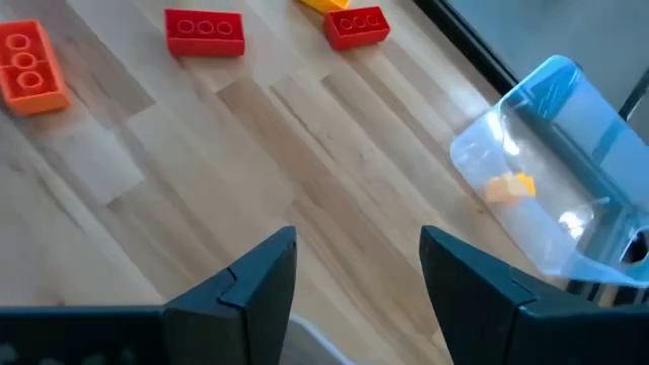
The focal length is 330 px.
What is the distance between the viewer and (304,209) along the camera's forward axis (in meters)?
0.288

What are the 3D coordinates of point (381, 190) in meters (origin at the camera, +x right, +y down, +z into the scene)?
(0.049, 0.006, 0.318)

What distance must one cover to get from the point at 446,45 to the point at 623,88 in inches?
94.52

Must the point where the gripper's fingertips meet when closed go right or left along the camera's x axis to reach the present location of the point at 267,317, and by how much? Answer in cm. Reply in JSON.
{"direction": "left", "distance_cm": 2.5}

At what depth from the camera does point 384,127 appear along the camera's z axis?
34.1 centimetres

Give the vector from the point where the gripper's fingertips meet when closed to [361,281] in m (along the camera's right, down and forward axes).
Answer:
(0.016, 0.065, 0.175)

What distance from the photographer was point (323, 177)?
30.3cm

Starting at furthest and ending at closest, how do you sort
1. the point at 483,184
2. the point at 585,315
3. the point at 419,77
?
the point at 419,77 → the point at 483,184 → the point at 585,315

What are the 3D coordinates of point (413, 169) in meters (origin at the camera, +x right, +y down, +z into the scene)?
(0.084, -0.015, 0.336)

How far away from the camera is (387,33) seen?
1.169 feet

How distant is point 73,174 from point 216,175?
10.1cm

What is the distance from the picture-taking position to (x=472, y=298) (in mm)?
74

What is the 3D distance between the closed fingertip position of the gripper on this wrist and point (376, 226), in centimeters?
19.9

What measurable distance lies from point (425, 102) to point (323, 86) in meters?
0.118

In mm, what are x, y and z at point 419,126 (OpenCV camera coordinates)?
(96, -62, 356)

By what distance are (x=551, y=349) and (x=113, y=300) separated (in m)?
0.261

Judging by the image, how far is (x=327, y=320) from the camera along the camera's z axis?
265mm

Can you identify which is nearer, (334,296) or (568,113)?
(334,296)

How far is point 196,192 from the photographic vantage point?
0.265 meters

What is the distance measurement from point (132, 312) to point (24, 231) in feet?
0.869

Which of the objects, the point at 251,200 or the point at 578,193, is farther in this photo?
the point at 578,193

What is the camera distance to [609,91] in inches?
78.69

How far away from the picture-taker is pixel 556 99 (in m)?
0.361

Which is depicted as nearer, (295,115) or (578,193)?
(295,115)

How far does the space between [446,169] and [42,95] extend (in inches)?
13.85

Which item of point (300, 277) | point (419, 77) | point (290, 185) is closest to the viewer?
point (300, 277)

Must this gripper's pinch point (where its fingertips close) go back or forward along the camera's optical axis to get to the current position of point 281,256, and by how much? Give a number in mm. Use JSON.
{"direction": "back", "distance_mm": 26}
